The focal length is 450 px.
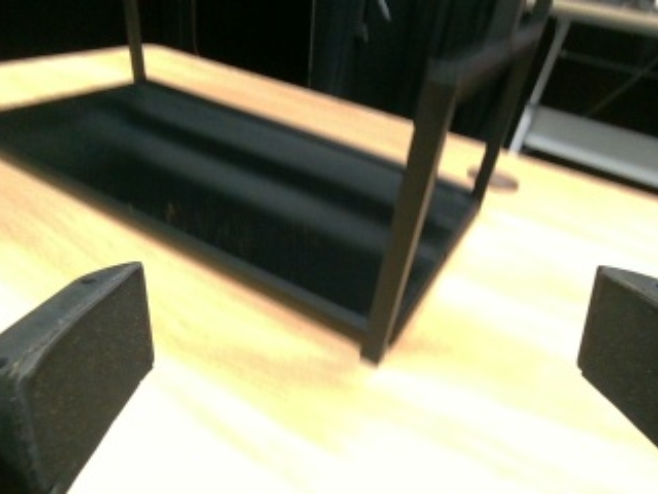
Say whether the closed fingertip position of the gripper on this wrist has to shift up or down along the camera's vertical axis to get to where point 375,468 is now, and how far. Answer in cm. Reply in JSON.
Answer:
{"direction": "down", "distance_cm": 6.4}

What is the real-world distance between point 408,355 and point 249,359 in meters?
0.064

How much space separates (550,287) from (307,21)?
1.678 m

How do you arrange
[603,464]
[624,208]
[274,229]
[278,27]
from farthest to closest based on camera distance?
[278,27] > [624,208] > [274,229] > [603,464]

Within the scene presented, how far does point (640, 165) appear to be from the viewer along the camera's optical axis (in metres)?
1.491

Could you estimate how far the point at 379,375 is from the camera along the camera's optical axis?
17.2 centimetres

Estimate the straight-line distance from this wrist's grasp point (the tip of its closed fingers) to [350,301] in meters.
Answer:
0.084

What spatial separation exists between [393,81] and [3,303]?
84.78 inches

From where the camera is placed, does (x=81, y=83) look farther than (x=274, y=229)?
Yes

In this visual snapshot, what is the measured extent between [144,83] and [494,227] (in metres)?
0.312

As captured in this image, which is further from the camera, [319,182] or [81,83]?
[81,83]

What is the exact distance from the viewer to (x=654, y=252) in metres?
0.295

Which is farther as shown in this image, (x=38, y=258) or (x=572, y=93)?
(x=572, y=93)

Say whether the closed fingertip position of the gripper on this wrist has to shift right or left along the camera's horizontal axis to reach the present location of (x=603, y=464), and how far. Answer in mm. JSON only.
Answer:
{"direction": "right", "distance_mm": 88}

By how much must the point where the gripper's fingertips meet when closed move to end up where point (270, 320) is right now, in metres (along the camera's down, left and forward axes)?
(0.024, 0.032, 0.075)

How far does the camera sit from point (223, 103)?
36.9cm

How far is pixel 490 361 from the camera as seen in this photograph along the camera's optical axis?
188 mm

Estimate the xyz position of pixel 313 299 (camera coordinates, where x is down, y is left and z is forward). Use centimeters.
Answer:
(2.2, 0.7, 19.2)

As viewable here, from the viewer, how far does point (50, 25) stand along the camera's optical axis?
1.175 m

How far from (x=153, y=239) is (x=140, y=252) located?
0.011m

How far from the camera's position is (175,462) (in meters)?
0.133

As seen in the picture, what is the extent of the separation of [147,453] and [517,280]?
19.5cm

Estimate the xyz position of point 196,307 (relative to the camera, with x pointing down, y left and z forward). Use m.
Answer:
(0.025, 0.056, 0.187)

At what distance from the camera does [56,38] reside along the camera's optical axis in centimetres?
120.0

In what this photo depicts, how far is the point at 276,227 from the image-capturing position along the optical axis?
233 millimetres

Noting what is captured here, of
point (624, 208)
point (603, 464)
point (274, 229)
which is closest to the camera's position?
point (603, 464)

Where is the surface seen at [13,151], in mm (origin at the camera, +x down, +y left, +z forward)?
(-56, 186, 259)
